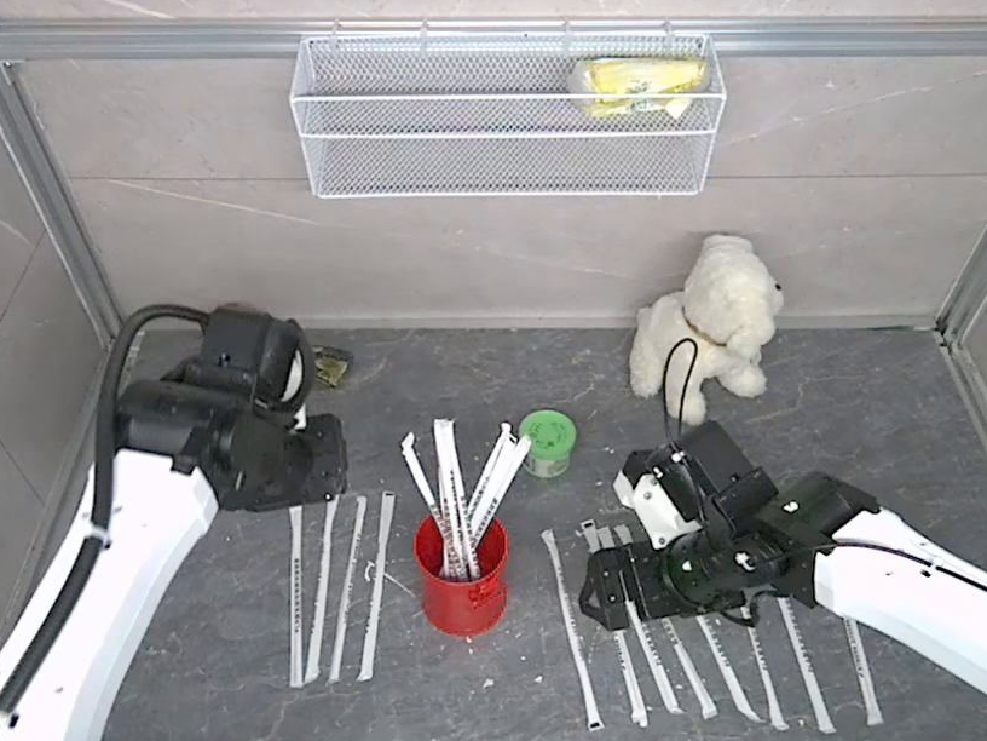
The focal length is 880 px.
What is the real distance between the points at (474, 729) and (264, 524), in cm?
34.7
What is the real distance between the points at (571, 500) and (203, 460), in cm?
60.9
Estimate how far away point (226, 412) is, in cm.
53.0
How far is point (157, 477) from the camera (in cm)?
50.4
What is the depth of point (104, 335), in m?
1.248
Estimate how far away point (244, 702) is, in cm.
90.3
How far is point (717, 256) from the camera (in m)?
1.023
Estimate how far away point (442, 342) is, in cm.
122.3
